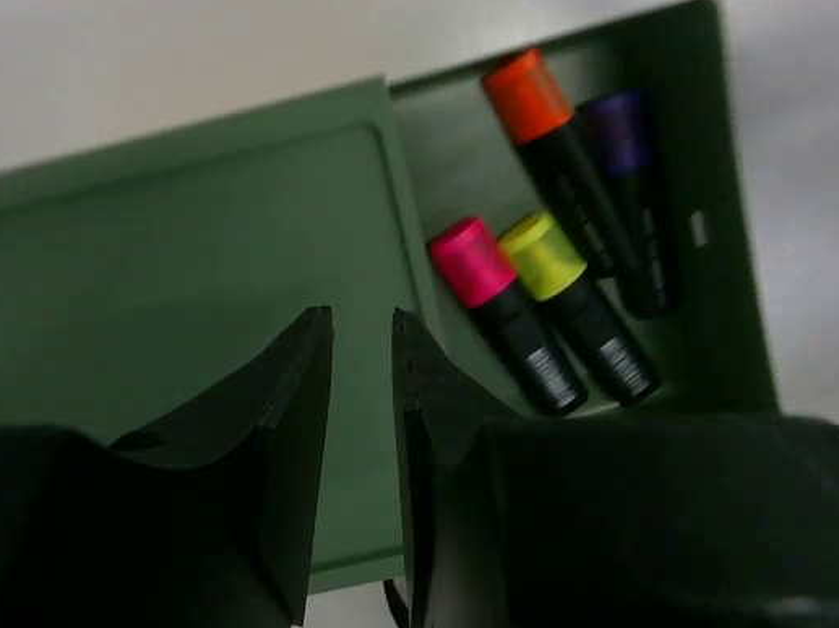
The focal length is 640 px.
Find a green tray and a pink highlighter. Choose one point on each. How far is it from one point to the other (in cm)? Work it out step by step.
Green tray: at (81, 291), depth: about 22.1 cm
Pink highlighter: at (468, 255), depth: about 27.4 cm
Difference across the image: about 14.2 cm
Depth difference = 27.4 - 22.1 = 5.3 cm
Distance = sqrt(difference across the image^2 + depth difference^2) = sqrt(14.2^2 + 5.3^2) = 15.2 cm
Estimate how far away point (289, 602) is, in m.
0.119
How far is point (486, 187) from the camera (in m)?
0.285
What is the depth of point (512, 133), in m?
0.277
